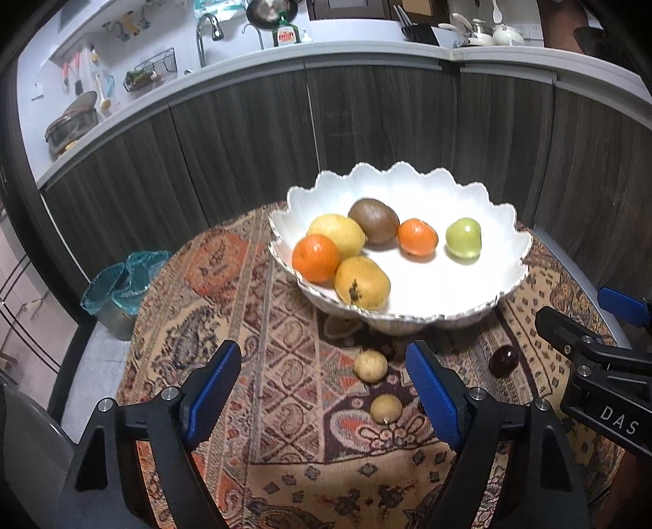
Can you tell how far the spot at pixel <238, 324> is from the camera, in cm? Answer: 24.6
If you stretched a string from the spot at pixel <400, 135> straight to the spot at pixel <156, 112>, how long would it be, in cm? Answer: 74.6
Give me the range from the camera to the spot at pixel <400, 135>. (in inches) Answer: 25.2
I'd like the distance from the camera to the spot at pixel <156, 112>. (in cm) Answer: 50.3
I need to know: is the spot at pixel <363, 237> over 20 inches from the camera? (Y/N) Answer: N.
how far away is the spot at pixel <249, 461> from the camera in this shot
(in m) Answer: 0.144
